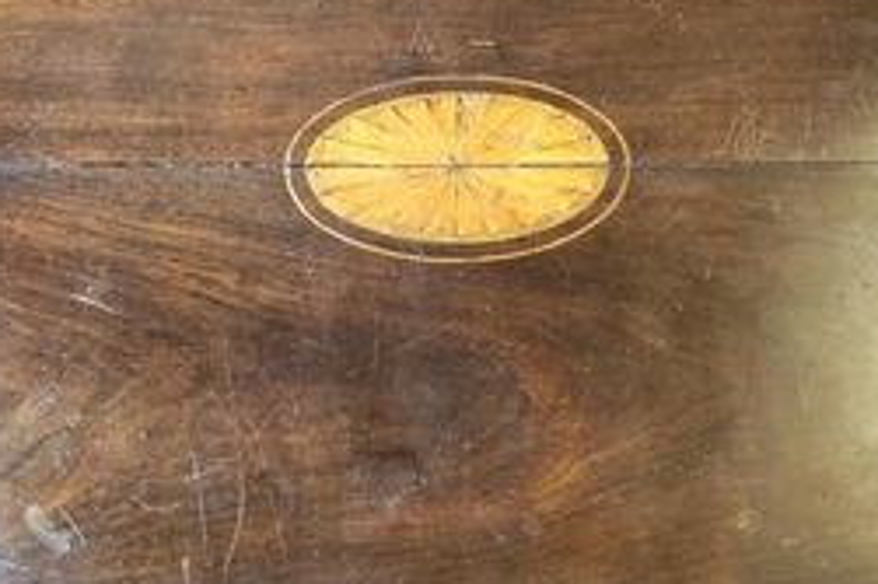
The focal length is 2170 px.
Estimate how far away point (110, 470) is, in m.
1.135
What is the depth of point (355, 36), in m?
1.310
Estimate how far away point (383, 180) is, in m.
1.249
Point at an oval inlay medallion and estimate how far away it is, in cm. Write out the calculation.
Location: (456, 169)
Endpoints: (288, 169), (627, 166)
Size in the image = √((627 - 288)² + (169 - 166)²) = 339 px
True size ≈ 19.6 cm
Depth = focal length × true size / size in the image = 2170 × 19.6 / 339 = 125.5 cm
